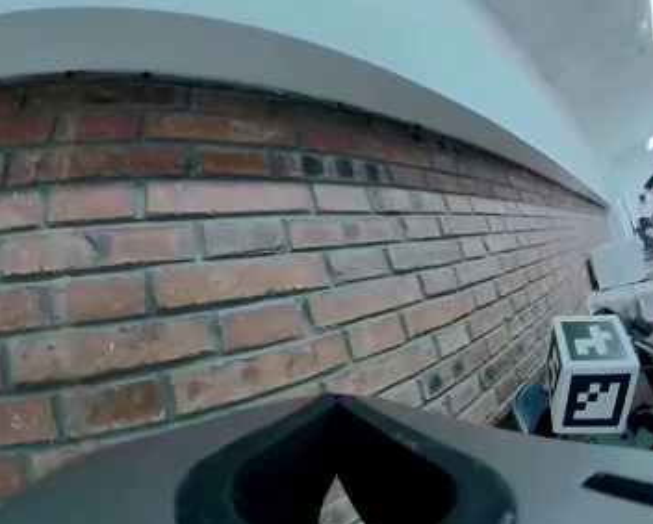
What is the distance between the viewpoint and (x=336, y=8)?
37.0cm

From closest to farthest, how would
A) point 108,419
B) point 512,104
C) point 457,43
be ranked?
point 108,419 < point 457,43 < point 512,104

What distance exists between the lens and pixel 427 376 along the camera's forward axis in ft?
1.52

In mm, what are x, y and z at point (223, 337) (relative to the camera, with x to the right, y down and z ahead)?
(-124, 90, 318)

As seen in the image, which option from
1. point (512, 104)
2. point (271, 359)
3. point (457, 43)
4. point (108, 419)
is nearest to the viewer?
point (108, 419)

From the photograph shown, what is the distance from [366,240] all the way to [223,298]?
253 mm

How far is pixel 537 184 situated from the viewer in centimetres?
110.9

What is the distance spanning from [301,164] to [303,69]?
0.482ft

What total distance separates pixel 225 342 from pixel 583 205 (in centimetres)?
273.5

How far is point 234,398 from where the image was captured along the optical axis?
304 millimetres

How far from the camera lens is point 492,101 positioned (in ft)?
2.09

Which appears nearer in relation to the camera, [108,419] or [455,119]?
[108,419]

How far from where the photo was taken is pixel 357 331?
1.360 ft

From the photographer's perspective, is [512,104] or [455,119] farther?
[512,104]

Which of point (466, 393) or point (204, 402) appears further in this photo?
point (466, 393)

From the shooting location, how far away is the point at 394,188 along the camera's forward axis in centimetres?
54.5

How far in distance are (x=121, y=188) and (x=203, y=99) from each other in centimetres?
19.4

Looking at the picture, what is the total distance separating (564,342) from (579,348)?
1.4 cm

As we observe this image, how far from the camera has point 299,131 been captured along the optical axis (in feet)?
1.51

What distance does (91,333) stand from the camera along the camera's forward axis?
0.808ft

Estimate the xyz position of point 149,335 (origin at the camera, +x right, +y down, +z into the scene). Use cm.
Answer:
(-19.8, 8.2, 27.7)

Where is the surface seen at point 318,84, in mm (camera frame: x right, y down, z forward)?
(-14, -288, 410)

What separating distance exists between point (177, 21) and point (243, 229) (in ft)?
0.89
